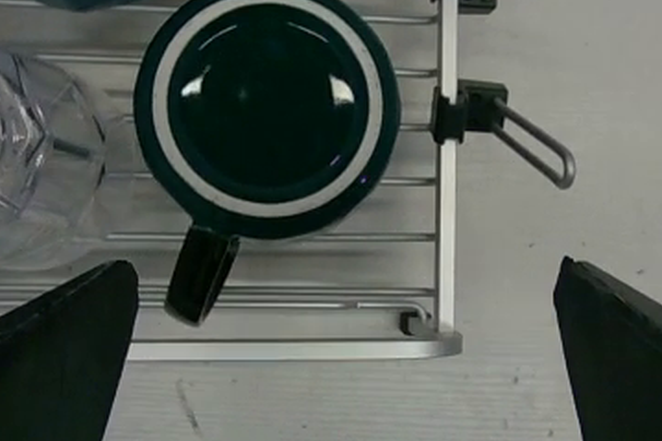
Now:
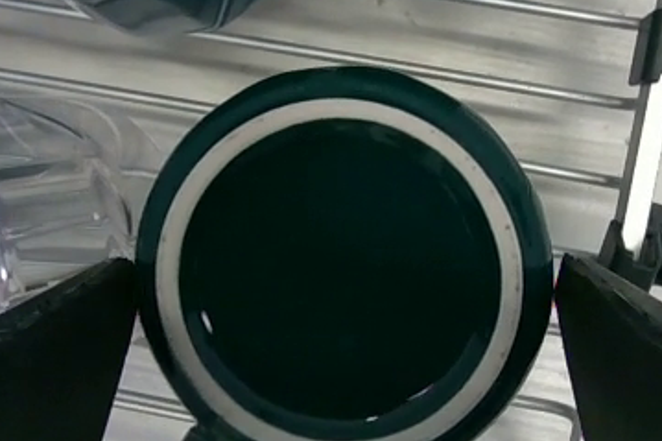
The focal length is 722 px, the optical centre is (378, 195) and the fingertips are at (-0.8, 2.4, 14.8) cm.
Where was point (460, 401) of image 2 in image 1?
[356, 163]
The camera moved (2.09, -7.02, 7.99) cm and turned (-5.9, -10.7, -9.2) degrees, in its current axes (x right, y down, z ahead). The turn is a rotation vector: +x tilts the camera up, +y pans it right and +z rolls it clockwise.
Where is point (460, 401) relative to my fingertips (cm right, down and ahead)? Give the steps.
In image 1: (356, 163)
Lens distortion: small
With the camera's turn undone = (356, 163) rotated by (5.9, 10.7, 9.2) degrees = (503, 95)
Shift in y = 95 − 401 = -306 px
Pixels from centre = 95 − 195 = -100 px
Depth = (focal length × move down − pixels from centre × move ahead) ÷ shift = (722 × (-7.02) − (-100) × 7.99) ÷ (-306) = (-5068.44 − (-799)) ÷ (-306) = -4269.44 ÷ (-306) = 14.0 cm
Right of the camera = (x − centre x) × depth ÷ focal length = (460 − 378) × 14.0 ÷ 722 = 1.6 cm
Down from the camera = (y − centre y) × depth ÷ focal length = (401 − 195) × 14.0 ÷ 722 = 4.0 cm
Offset = (right, down, depth) − fingertips = (1.6, 4.0, 14.0) − (-0.8, 2.4, 14.8) = (2.4, 1.6, -0.8) cm
Between the fingers? maybe
